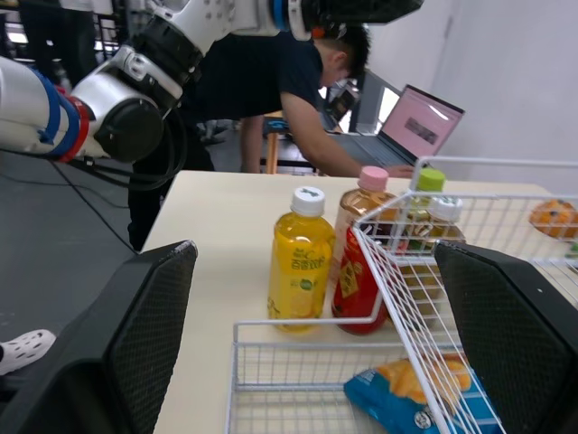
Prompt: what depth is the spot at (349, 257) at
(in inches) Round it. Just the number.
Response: 14

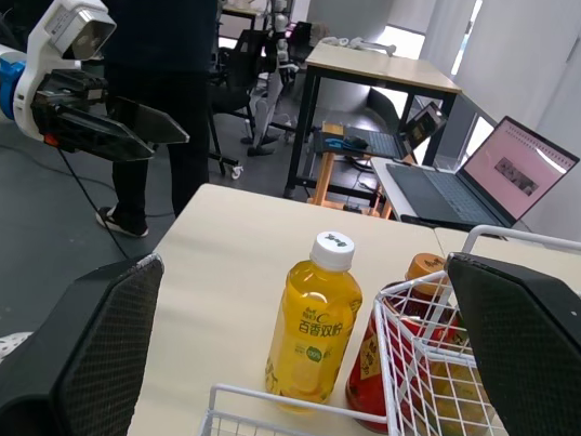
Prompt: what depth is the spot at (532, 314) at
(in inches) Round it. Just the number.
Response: 3

